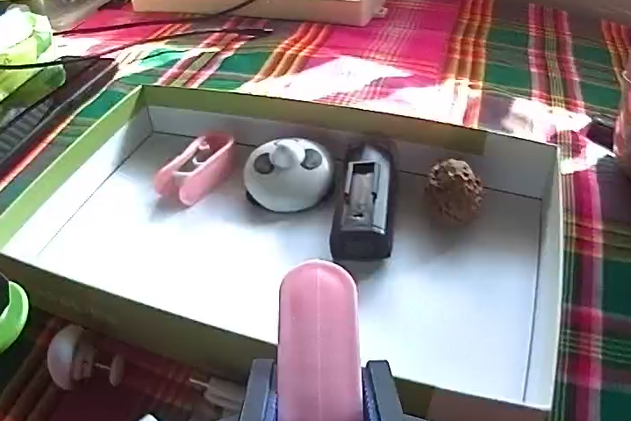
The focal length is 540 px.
Q: depth of the box located at <461, 308>
A: ~0.219m
Q: Can the hand, opened 0.06m, get around the walnut located at <451, 185>? True or false?
A: True
Q: Calculate the distance from the walnut located at <451, 185> to the box located at <461, 308>.
A: ~0.056m
Q: Which is the more faraway one, the pink case located at <319, 355> or the walnut located at <451, 185>?
A: The walnut
